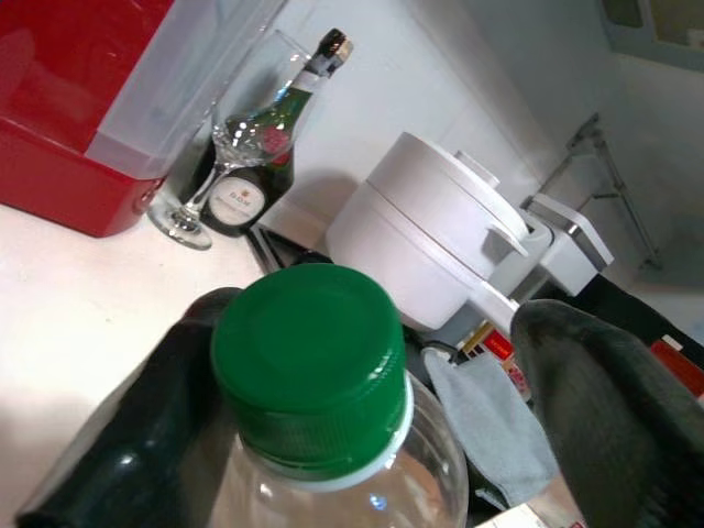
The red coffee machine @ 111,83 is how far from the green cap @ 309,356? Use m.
Measured point to point, the green cap @ 309,356 and the red coffee machine @ 111,83 are 0.278 m apart.
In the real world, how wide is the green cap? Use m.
A grasp on the green cap requires a jaw opening of about 0.026 m.
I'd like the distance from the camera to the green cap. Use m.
In this image, the depth of the green cap is roughly 0.062 m.
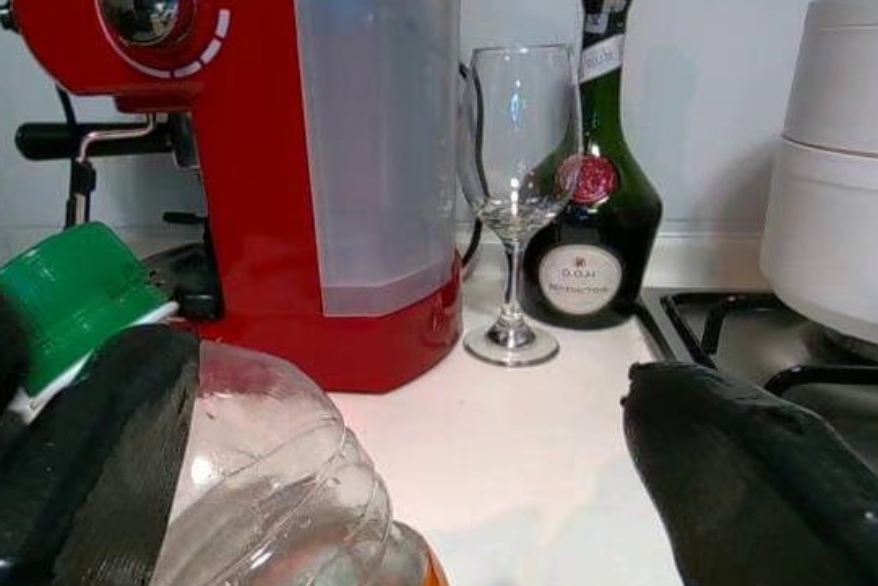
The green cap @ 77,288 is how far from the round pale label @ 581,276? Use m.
Measured point to point, the round pale label @ 581,276 and the green cap @ 77,288 are 0.403 m apart.
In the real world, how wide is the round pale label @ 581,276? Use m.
A grasp on the round pale label @ 581,276 requires a jaw opening of about 0.054 m.
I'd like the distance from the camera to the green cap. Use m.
In this image, the depth of the green cap is roughly 0.098 m.
